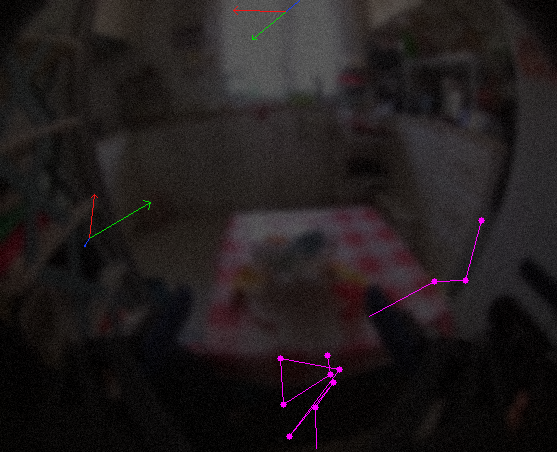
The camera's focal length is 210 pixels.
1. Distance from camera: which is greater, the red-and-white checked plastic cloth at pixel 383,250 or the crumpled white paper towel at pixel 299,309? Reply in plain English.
The red-and-white checked plastic cloth, by depth.
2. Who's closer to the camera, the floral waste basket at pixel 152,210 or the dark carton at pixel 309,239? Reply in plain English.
It looks like the dark carton is nearer.
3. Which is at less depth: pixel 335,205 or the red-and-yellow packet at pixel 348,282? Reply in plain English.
The red-and-yellow packet at pixel 348,282 is closer to the camera.
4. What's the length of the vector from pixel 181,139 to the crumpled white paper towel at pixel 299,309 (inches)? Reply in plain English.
It's about 55.4 inches.
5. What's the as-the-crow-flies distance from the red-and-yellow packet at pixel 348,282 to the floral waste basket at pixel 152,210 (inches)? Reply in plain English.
About 57.1 inches apart.
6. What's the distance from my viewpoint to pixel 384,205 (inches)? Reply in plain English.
Looks like 43.9 inches.
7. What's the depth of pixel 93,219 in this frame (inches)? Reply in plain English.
Roughly 15.7 inches.
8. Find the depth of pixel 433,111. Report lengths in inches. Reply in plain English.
It's 32.8 inches away.
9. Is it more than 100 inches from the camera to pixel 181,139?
nope
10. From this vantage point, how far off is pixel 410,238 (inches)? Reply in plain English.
Pixel 410,238 sits about 40.5 inches away.
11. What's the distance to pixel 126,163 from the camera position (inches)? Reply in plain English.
I'd estimate 48.2 inches.
